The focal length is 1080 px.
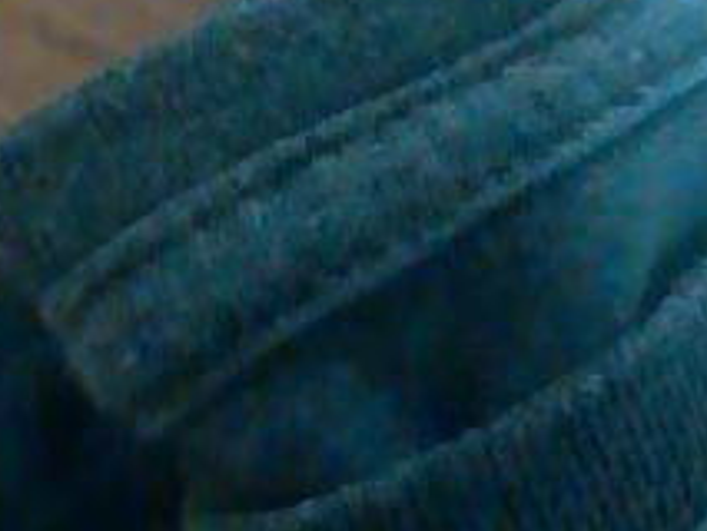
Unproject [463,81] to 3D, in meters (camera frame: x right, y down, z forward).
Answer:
(0.011, -0.018, 0.110)

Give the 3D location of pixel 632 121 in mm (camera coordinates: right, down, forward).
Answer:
(30, -16, 115)

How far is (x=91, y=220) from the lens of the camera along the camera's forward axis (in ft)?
0.328

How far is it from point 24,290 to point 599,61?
2.42 inches

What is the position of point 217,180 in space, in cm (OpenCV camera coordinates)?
(-1.2, -0.8, 10.2)

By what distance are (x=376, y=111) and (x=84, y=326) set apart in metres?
0.034

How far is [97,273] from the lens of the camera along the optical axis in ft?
0.326

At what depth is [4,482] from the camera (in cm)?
9.9

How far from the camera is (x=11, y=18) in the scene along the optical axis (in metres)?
0.101

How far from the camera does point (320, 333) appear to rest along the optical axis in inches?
4.00

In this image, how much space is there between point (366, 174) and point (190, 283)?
19 millimetres

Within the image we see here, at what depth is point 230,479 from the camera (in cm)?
9.8

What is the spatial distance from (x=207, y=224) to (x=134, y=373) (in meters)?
0.015

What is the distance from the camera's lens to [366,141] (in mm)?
106

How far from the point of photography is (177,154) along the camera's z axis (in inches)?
4.00

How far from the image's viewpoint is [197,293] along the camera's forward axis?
10.0cm
